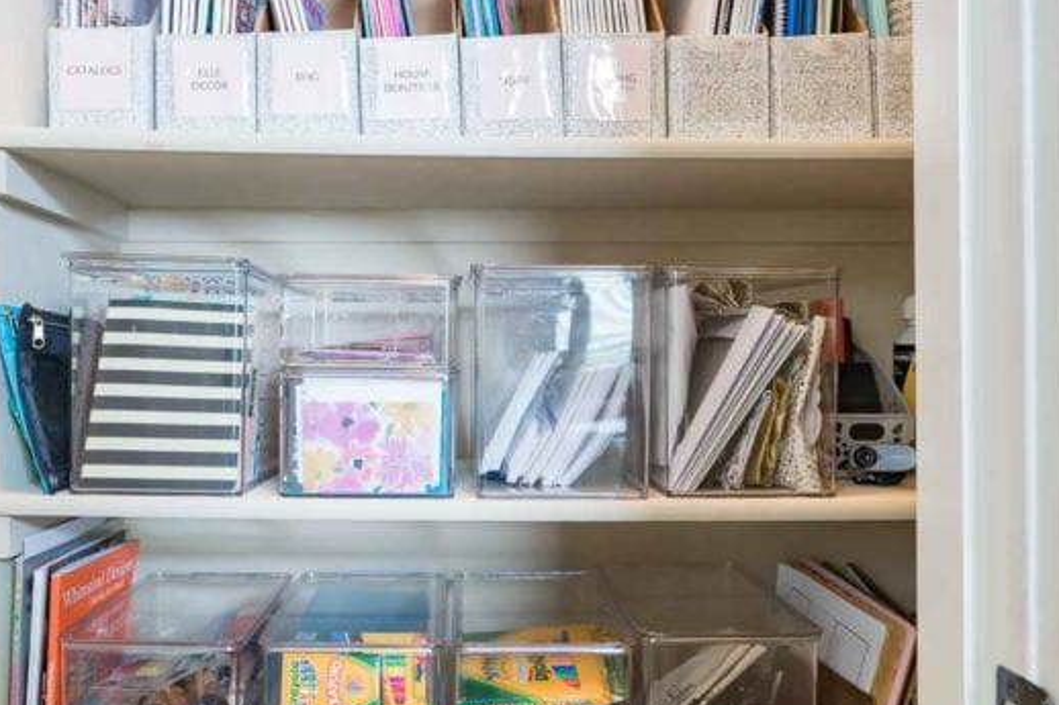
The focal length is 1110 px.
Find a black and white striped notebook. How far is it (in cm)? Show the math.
Location: (168, 397)
Edge pixels: (152, 489), (187, 297)
Apparent size = √((187 - 152)² + (489 - 297)²) = 195 px
Physical size ≈ 18.9 cm
Depth = focal length × physical size / apparent size = 1110 × 18.9 / 195 = 107.6 cm
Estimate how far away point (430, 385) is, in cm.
106.6
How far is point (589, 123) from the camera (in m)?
1.08
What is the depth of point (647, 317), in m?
1.11
